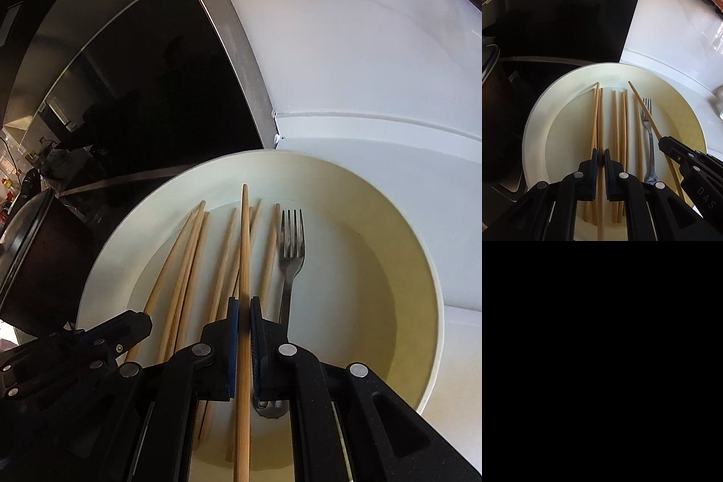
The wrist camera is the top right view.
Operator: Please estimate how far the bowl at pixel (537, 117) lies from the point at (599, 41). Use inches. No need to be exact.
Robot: approx 9 inches
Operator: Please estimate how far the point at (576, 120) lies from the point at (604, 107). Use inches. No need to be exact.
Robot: approx 2 inches
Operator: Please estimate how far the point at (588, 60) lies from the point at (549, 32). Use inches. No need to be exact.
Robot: approx 5 inches
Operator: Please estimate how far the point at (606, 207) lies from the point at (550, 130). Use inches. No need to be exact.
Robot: approx 6 inches
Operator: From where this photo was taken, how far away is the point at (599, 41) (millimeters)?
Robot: It's roughly 239 millimeters from the lens.
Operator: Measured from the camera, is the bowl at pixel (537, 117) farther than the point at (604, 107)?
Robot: no
